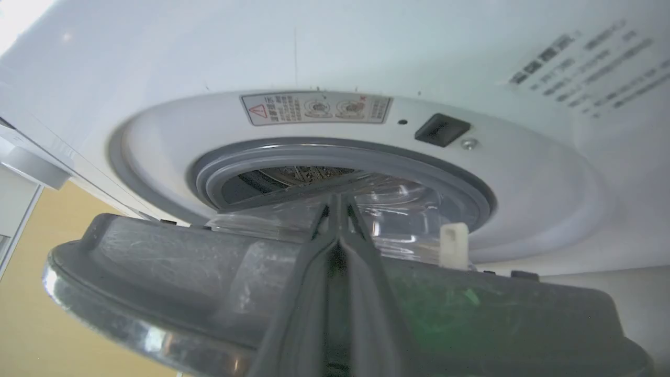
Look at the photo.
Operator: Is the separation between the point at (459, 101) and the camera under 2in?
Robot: no
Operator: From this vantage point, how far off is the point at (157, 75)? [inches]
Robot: 4.2in
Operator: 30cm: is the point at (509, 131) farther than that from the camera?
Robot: no
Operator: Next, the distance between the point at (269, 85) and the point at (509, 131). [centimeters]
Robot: 12.6cm
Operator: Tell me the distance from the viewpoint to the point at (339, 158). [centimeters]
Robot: 18.2cm
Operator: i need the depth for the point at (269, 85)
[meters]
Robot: 0.104m
